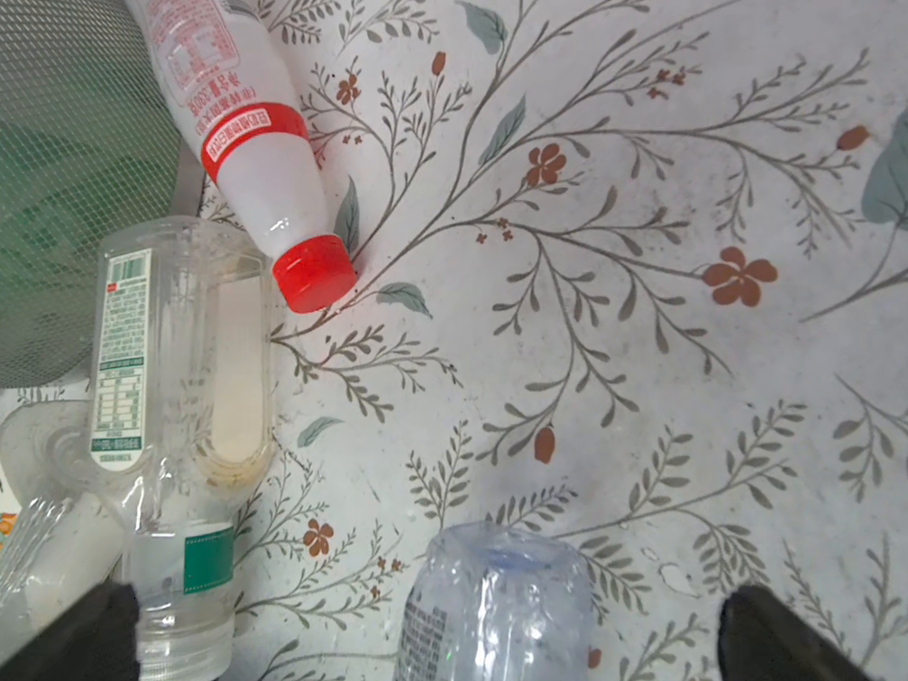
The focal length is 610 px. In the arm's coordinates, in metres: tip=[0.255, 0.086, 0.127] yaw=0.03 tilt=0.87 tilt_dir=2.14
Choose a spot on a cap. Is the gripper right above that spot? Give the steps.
Cap: at (315, 273)
Spot straight below the gripper: (616, 531)
Gap right in the picture ≈ -0.100 m
Gap up in the picture ≈ 0.085 m
Picture right, in the arm's axes = (cos(yaw), sin(yaw)) = (cos(0.03), sin(0.03)) = (1.000, 0.030)
Picture up, in the arm's axes = (-sin(yaw), cos(yaw)) = (-0.030, 1.000)
Move = gap right · picture right + gap up · picture up = -0.100 · (1.000, 0.030) + 0.085 · (-0.030, 1.000) = (-0.103, 0.082) m
Target = tip + move = (0.255, 0.086) + (-0.103, 0.082) = (0.152, 0.168) m
Length of the move = √((-0.103)² + 0.082²) = 0.132 m
Lined up (within 0.02 m)? 0.132 ≥ 0.02, so no
